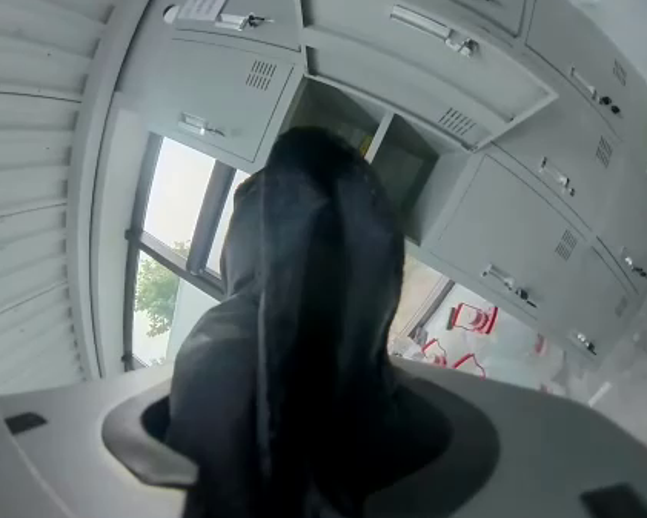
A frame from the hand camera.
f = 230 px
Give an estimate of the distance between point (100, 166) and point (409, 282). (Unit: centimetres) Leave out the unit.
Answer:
210.3
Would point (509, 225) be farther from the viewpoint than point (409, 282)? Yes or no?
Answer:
No
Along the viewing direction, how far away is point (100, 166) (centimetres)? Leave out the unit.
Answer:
101.4
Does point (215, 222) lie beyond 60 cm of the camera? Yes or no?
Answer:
Yes
